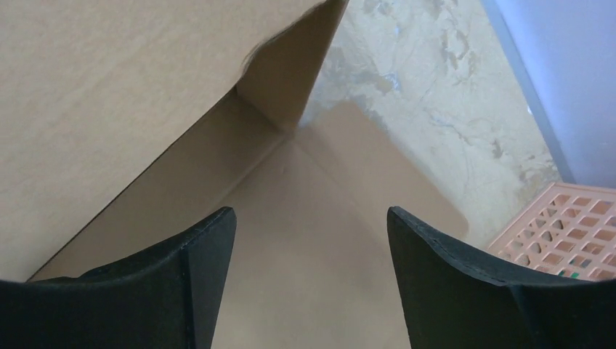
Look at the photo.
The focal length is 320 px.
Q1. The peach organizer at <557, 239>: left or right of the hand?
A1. right

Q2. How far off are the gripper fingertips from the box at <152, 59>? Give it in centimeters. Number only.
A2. 17.8

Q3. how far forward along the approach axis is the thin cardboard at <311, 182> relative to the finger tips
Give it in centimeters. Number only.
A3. 9.7

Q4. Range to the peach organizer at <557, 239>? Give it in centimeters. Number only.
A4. 33.1

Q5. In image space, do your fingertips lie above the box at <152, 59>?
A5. no

